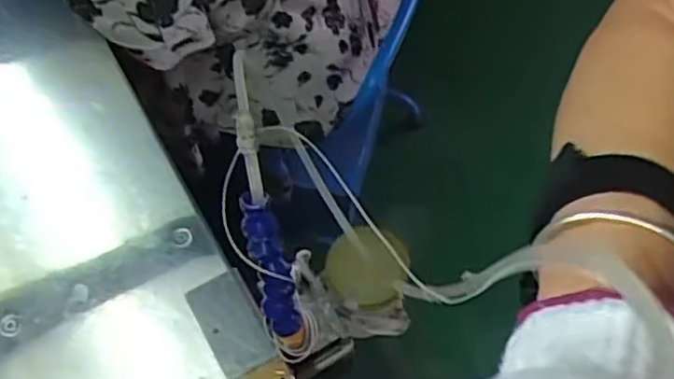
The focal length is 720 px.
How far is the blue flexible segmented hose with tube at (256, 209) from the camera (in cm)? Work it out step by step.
Edge pixels: (233, 54), (299, 347)
Real size ≈ 21.7 cm
Apparent size = sqrt((299 - 233)^2 + (347 - 54)^2) = 300 px
Depth = focal length * real size / apparent size = 720 * 21.7 / 300 = 52.1 cm
